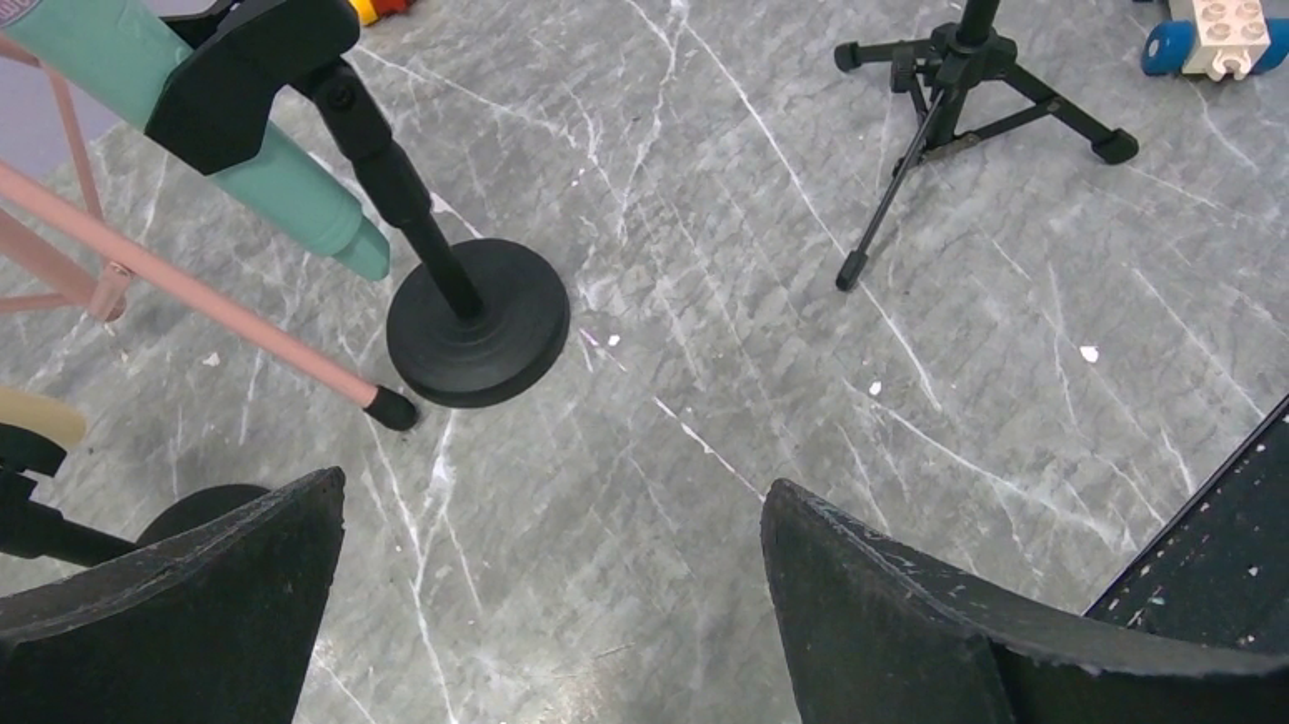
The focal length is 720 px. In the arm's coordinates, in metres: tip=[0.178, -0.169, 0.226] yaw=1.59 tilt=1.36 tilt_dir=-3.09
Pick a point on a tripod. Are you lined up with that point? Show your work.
Tripod: pixel (958, 59)
Where the gripper would land if lowered straight down: (640, 645)
Gap right in the picture ≈ 0.170 m
Gap up in the picture ≈ 0.258 m
Picture right, in the arm's axes = (cos(yaw), sin(yaw)) = (cos(1.59), sin(1.59)) = (-0.019, 1.000)
Picture up, in the arm's axes = (-sin(yaw), cos(yaw)) = (-1.000, -0.019)
Move = gap right × picture right + gap up × picture up = 0.170 × (-0.019, 1.000) + 0.258 × (-1.000, -0.019) = (-0.261, 0.165) m
New position = tip + move = (0.178, -0.169) + (-0.261, 0.165) = (-0.083, -0.004) m
Distance to move = √((-0.261)² + 0.165²) = 0.309 m
Lined up (within 0.02 m)? 0.309 ≥ 0.02, so no
